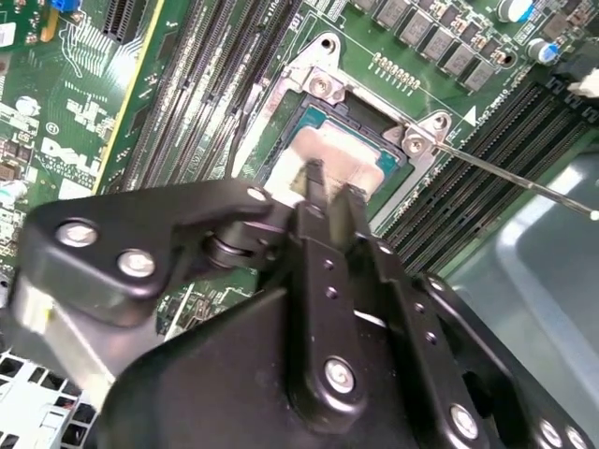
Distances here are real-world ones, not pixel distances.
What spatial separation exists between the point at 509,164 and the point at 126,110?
0.153m

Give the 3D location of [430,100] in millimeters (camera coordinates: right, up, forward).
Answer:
(53, 49, 149)

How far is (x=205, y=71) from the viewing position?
141mm

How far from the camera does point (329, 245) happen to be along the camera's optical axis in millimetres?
102

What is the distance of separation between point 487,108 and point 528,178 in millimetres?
38

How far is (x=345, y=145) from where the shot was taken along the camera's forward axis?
152 mm

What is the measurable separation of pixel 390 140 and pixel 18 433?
0.254 m

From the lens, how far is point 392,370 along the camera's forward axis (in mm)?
79

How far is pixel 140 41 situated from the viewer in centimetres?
13.8

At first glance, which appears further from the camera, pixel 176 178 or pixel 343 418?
pixel 176 178

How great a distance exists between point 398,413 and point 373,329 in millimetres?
22

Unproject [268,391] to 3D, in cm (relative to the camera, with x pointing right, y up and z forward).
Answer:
(-0.5, -2.8, 6.1)

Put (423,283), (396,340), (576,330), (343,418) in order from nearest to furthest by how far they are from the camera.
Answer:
(343,418)
(396,340)
(423,283)
(576,330)

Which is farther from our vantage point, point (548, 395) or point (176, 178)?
point (176, 178)

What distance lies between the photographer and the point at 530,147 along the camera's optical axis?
0.509 feet

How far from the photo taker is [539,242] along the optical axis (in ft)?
0.542

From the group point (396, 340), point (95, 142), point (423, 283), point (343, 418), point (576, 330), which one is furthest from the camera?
point (95, 142)

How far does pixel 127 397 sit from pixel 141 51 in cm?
9.8

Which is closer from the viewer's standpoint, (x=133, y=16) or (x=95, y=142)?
(x=133, y=16)

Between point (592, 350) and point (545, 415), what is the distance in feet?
0.212

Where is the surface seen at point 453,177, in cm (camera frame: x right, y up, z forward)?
(6.9, 2.0, 16.3)

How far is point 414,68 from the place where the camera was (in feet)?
0.466

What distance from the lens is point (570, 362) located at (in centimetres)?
13.1
